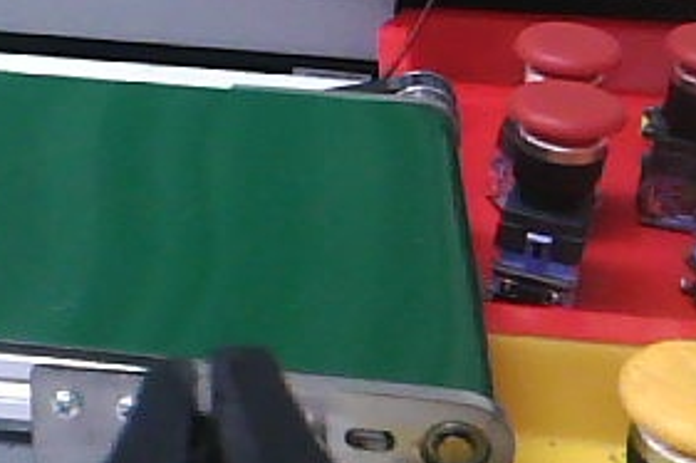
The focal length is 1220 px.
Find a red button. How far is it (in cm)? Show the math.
Pixel: (561, 110)
Edges: (508, 112), (622, 112)
Apparent size = 622 − 508 = 114 px
True size ≈ 3.6 cm
Depth = focal length × true size / apparent size = 1220 × 3.6 / 114 = 38.5 cm
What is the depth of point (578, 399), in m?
0.37
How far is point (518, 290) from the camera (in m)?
0.42
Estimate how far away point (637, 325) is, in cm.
37.2
